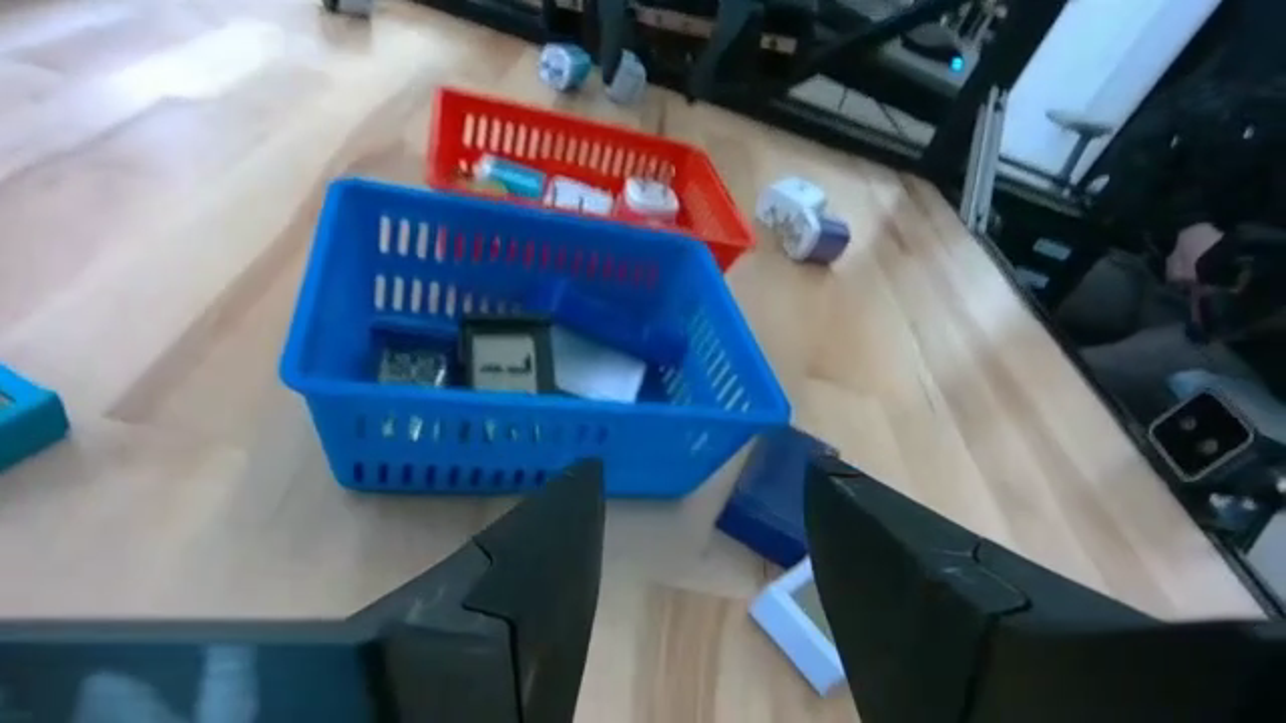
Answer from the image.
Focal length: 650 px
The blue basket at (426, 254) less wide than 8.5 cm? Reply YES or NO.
NO
